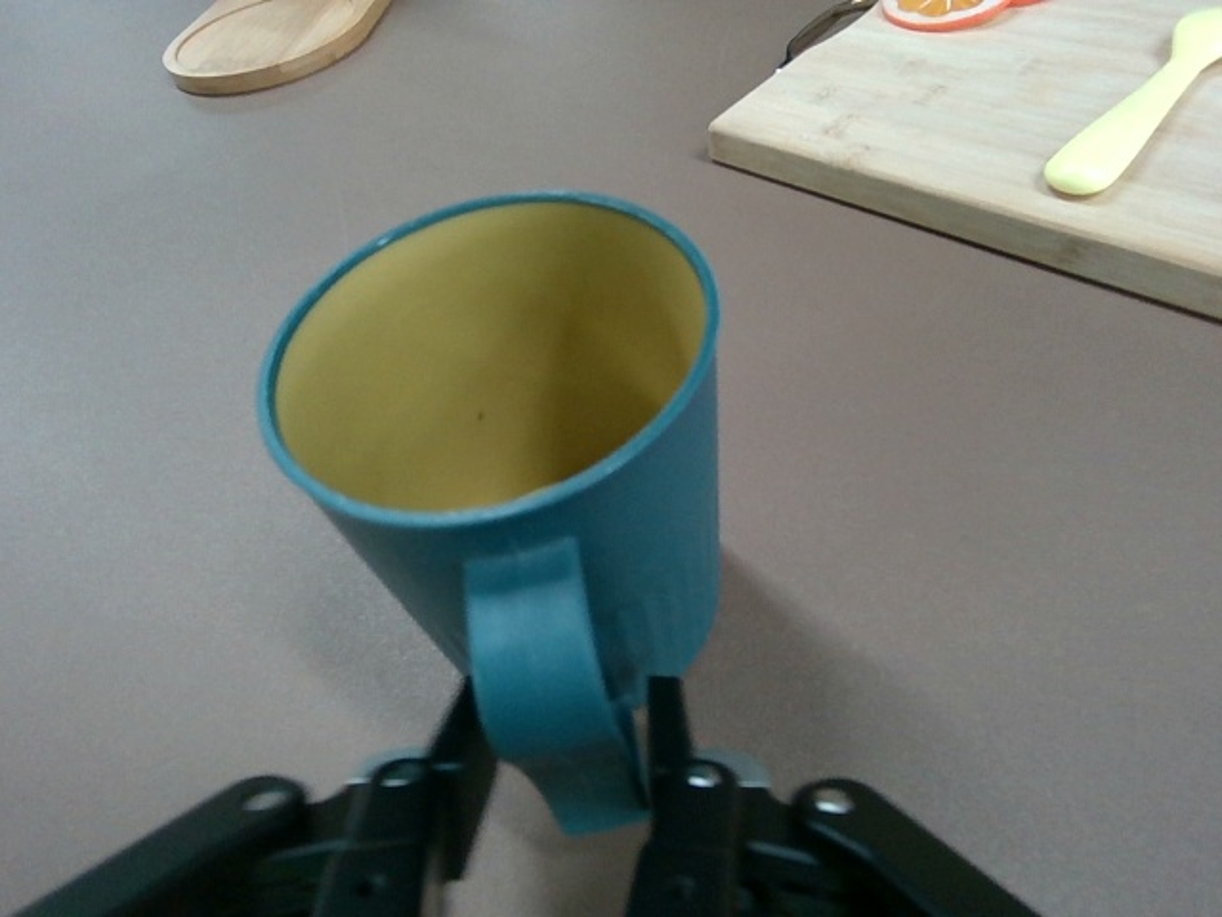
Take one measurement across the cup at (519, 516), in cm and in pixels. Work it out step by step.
Physical span: about 6.4 cm
Edges: (405, 604), (715, 368)
Span in pixels = sqrt((715 - 405)^2 + (604 - 368)^2) = 390 px
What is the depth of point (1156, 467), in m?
0.202
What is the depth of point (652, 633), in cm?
14.3
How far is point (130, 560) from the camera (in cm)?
23.3
